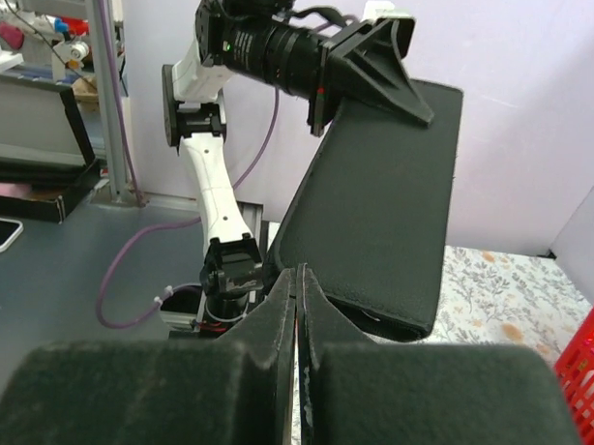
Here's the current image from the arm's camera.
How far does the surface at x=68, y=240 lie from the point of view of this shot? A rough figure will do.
about 676 mm
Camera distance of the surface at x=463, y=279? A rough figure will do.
about 789 mm
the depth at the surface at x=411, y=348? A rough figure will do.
about 34 mm
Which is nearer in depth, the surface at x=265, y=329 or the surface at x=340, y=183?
the surface at x=265, y=329
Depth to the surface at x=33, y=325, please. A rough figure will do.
about 531 mm
